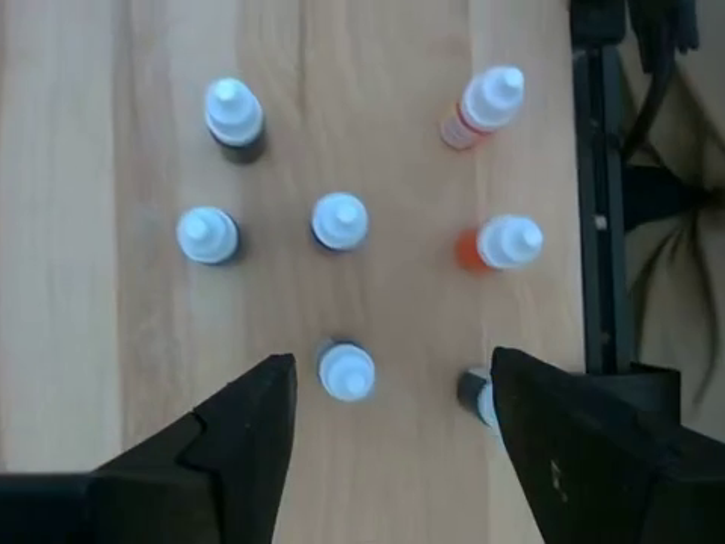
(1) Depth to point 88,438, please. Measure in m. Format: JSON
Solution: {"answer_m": 0.172}
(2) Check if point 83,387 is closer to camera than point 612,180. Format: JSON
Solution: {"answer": true}
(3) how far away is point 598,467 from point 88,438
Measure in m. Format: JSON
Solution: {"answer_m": 0.170}
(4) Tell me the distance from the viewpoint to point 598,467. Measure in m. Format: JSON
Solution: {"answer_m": 0.070}
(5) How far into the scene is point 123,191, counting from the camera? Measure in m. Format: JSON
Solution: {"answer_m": 0.176}
